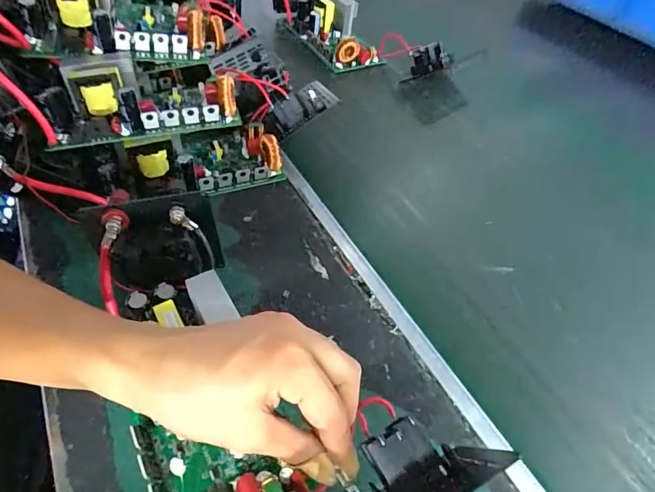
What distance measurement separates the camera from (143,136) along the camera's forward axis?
0.432m

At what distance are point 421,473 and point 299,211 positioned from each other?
0.953ft

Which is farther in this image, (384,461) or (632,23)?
(632,23)

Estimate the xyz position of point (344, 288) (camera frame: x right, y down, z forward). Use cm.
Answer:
(1.3, 3.9, 40.8)

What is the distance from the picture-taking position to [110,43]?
1.544 ft

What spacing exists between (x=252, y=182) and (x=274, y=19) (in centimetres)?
47.3

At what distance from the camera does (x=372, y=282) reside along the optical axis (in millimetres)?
421

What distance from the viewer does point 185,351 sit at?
0.749 feet

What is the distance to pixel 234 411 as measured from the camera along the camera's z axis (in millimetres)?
223

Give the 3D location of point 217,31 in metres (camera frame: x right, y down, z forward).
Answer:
(-0.135, -0.261, 0.531)

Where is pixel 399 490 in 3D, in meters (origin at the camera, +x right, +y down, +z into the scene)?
(0.034, 0.120, 0.224)

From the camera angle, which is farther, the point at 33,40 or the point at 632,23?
the point at 632,23

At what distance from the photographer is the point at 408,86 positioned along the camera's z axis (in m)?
0.674

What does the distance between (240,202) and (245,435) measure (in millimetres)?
286

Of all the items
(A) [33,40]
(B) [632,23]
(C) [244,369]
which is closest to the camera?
(C) [244,369]

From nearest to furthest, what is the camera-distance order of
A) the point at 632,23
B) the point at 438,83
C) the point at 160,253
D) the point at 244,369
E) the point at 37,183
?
the point at 244,369 → the point at 160,253 → the point at 37,183 → the point at 438,83 → the point at 632,23

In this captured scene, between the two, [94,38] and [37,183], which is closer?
[37,183]

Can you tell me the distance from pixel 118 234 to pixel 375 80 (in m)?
0.488

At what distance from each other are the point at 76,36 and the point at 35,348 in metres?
0.381

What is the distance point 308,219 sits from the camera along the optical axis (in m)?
0.460

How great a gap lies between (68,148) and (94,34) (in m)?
0.138

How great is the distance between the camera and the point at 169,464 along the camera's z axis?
11.44 inches

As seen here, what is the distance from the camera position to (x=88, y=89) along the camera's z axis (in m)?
0.412
